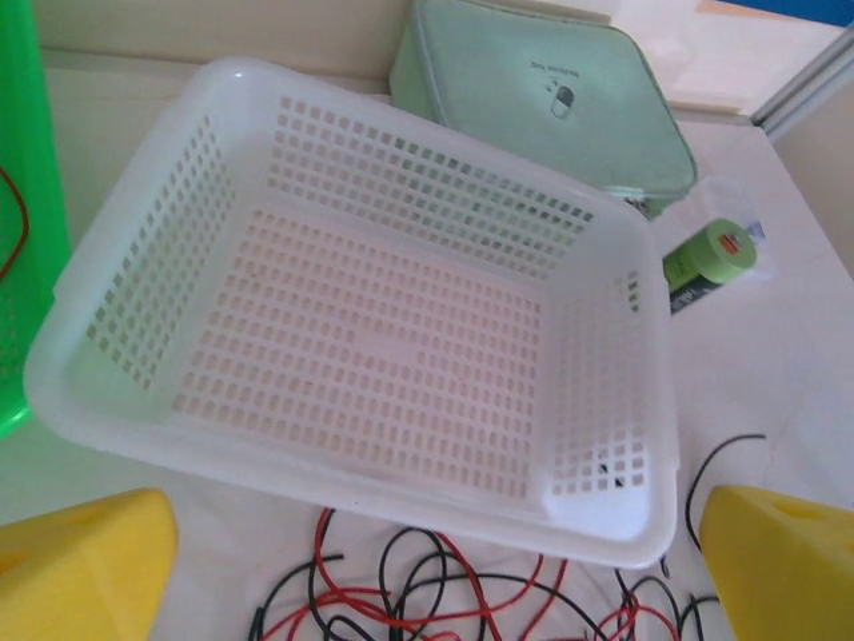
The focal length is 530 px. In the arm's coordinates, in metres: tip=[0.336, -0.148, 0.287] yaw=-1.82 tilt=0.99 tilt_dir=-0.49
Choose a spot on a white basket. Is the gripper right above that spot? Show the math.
White basket: at (327, 301)
Spot straight below the gripper: (289, 580)
Offset right in the image ~ 0.005 m
Offset up in the image ~ 0.190 m
Image right, in the arm's axes = (cos(yaw), sin(yaw)) = (cos(-1.82), sin(-1.82)) = (-0.247, -0.969)
Image up, in the arm's axes = (-sin(yaw), cos(yaw)) = (0.969, -0.247)
Move = offset right * image right + offset up * image up = 0.005 * (-0.247, -0.969) + 0.190 * (0.969, -0.247) = (0.183, -0.052) m
Goal = tip + move = (0.336, -0.148) + (0.183, -0.052) = (0.519, -0.200) m
Distance to move = sqrt(0.183**2 + (-0.052)**2) = 0.190 m
Lined up (within 0.02 m)? 0.190 >= 0.02, so no
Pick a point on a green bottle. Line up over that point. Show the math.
Green bottle: at (718, 253)
Spot straight below the gripper: (289, 580)
Offset right in the image ~ 0.298 m
Offset up in the image ~ 0.233 m
Image right, in the arm's axes = (cos(yaw), sin(yaw)) = (cos(-1.82), sin(-1.82)) = (-0.247, -0.969)
Image up, in the arm's axes = (-sin(yaw), cos(yaw)) = (0.969, -0.247)
Move = offset right * image right + offset up * image up = 0.298 * (-0.247, -0.969) + 0.233 * (0.969, -0.247) = (0.152, -0.346) m
Goal = tip + move = (0.336, -0.148) + (0.152, -0.346) = (0.488, -0.494) m
Distance to move = sqrt(0.152**2 + (-0.346)**2) = 0.378 m
Already lined up (within 0.02 m)? 0.378 >= 0.02, so no
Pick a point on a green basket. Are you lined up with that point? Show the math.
Green basket: at (28, 154)
Spot straight below the gripper: (289, 580)
Offset right in the image ~ -0.176 m
Offset up in the image ~ 0.207 m
Image right, in the arm's axes = (cos(yaw), sin(yaw)) = (cos(-1.82), sin(-1.82)) = (-0.247, -0.969)
Image up, in the arm's axes = (-sin(yaw), cos(yaw)) = (0.969, -0.247)
Move = offset right * image right + offset up * image up = -0.176 * (-0.247, -0.969) + 0.207 * (0.969, -0.247) = (0.244, 0.119) m
Goal = tip + move = (0.336, -0.148) + (0.244, 0.119) = (0.580, -0.029) m
Distance to move = sqrt(0.244**2 + 0.119**2) = 0.271 m
Lined up (within 0.02 m)? 0.271 >= 0.02, so no
